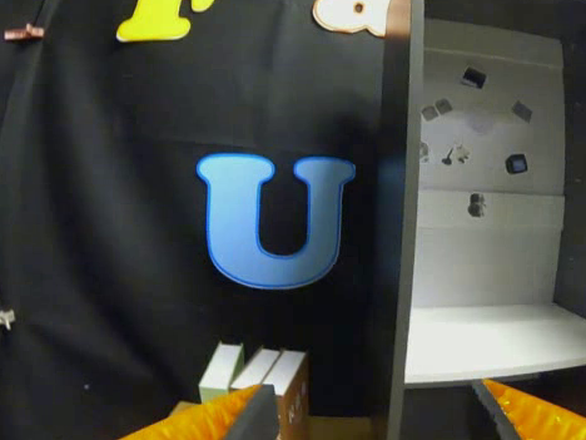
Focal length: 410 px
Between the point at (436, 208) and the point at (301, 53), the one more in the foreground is the point at (436, 208).
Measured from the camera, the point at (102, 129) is 809 mm away.
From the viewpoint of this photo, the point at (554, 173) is 677 mm away.
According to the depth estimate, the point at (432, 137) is 699 mm from the camera.
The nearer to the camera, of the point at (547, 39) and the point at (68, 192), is the point at (547, 39).
